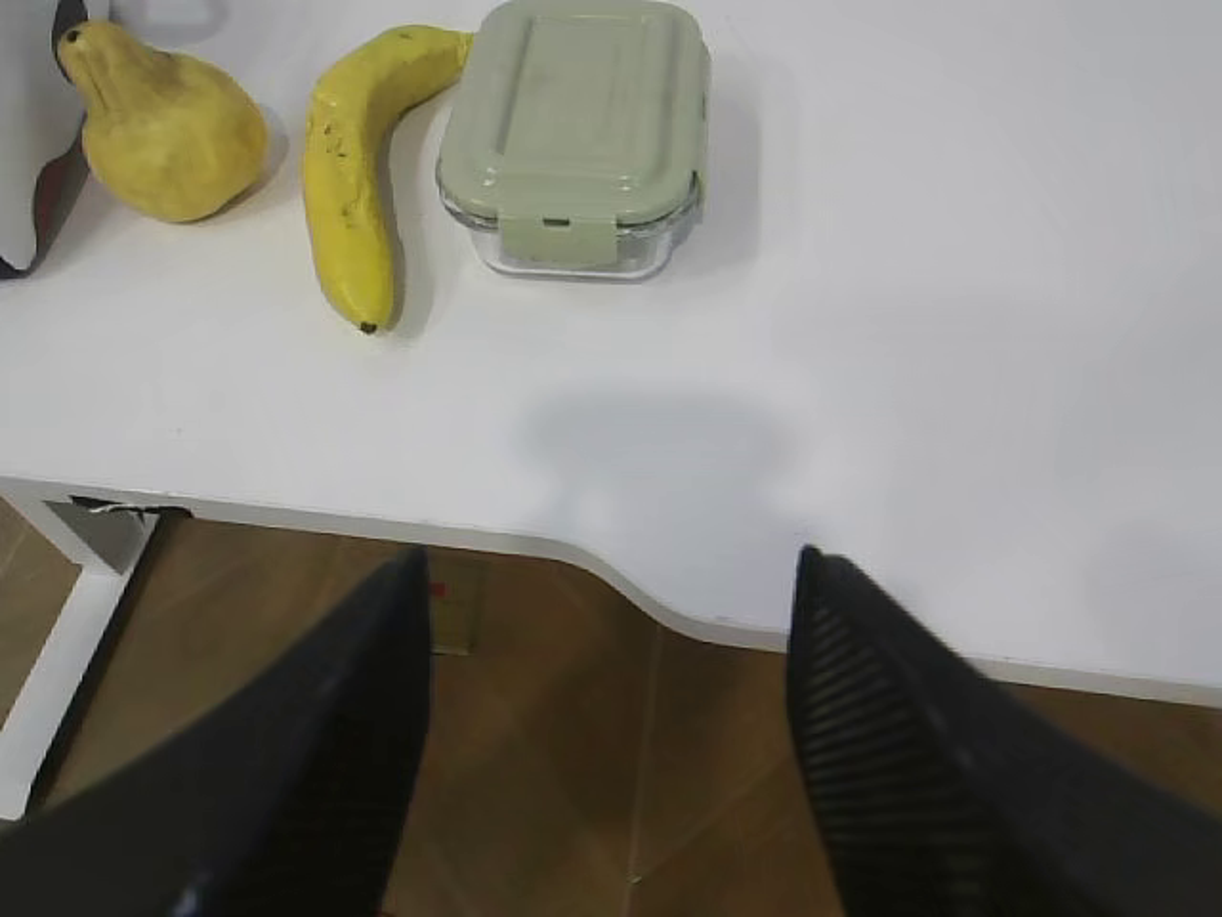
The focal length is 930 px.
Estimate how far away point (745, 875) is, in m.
1.04
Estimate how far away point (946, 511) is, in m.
0.34
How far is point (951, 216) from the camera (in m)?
0.43
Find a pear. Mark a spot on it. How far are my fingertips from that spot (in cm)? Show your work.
Where the fingertips would meet: pixel (606, 620), depth ≈ 12.1 cm
Pear: pixel (168, 130), depth ≈ 39.1 cm
Forward = object depth − fingertip depth = 39.1 − 12.1 = 27.0 cm
Right of the fingertips ≈ -18.4 cm
Down from the fingertips ≈ -14.7 cm
Total distance = √(forward² + right² + down²) = √(27.0² + (-18.4)² + (-14.7)²) = 35.8 cm
